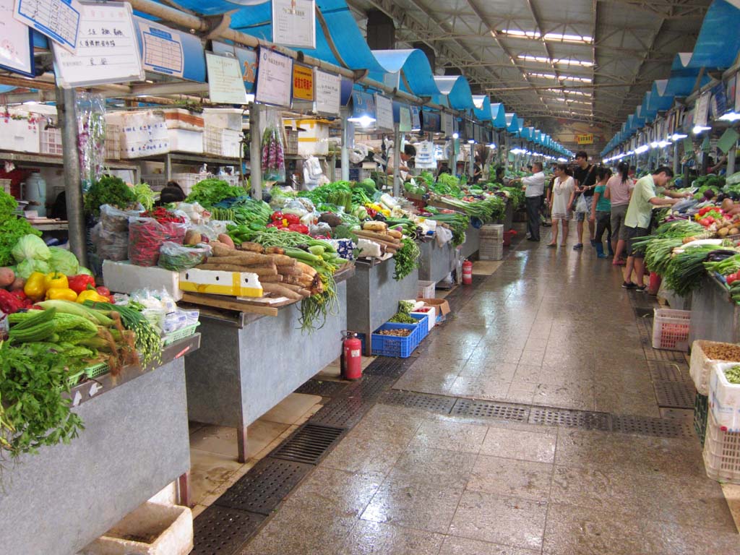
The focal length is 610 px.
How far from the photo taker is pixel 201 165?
10781mm

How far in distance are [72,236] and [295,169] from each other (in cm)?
775

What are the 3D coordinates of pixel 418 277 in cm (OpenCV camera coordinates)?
(62, 0, 785)

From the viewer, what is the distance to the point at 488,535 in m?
3.10

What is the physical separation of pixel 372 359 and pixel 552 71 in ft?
64.0

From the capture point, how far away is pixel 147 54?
12.4 ft

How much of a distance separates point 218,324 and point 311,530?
1.33 metres

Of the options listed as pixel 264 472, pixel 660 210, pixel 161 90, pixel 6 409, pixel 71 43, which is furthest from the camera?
pixel 660 210

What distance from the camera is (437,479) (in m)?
3.67

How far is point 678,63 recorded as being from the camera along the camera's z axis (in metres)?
9.92

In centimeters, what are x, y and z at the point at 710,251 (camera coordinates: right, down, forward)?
(312, -24, 556)

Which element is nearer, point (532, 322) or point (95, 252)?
point (95, 252)

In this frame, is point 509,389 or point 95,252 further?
point 509,389

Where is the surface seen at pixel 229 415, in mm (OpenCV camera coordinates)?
(-887, 869, 3830)

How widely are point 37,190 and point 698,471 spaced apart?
7343 mm

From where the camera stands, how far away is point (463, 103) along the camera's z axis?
11.4 metres

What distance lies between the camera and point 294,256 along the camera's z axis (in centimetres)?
430

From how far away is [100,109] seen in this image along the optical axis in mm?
4039

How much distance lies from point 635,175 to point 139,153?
1973 cm

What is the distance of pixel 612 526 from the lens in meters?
3.17

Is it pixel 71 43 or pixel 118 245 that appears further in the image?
pixel 118 245

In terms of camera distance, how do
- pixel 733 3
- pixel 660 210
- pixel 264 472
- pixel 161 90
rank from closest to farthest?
pixel 264 472
pixel 161 90
pixel 733 3
pixel 660 210

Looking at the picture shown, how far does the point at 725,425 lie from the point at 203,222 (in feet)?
12.1
